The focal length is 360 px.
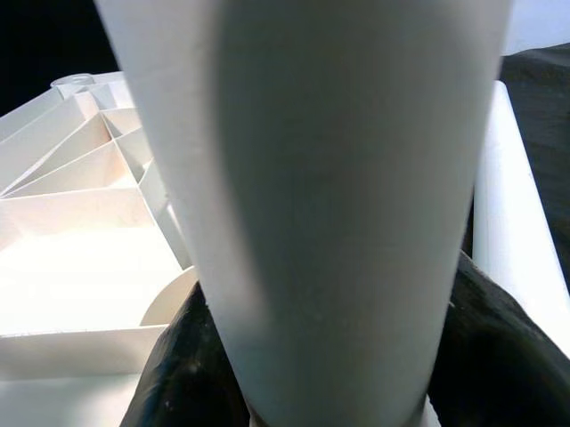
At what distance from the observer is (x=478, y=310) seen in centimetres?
6.1

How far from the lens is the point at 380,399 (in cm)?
5.7

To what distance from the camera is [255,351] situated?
0.055 metres

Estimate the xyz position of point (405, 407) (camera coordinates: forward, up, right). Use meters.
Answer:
(0.061, -0.034, 0.021)

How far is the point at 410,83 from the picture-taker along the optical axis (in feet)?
0.127

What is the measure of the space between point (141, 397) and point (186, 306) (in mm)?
19

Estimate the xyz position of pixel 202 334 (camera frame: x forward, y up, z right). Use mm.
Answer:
(61, -21, -14)

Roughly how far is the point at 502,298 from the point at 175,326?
6.0 centimetres

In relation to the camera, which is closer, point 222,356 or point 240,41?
point 240,41

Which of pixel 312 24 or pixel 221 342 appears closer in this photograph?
pixel 312 24

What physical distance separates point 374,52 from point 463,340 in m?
0.048

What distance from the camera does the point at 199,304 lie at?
0.222 feet

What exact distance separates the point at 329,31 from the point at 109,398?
0.131m

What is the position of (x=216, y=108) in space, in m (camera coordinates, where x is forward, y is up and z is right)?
(0.041, 0.012, -0.008)

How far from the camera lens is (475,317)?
0.197 ft

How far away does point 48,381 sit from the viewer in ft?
0.406

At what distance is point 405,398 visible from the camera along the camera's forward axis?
60 mm

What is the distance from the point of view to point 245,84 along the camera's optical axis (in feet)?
0.128

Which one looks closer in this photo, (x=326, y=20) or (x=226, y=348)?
(x=326, y=20)
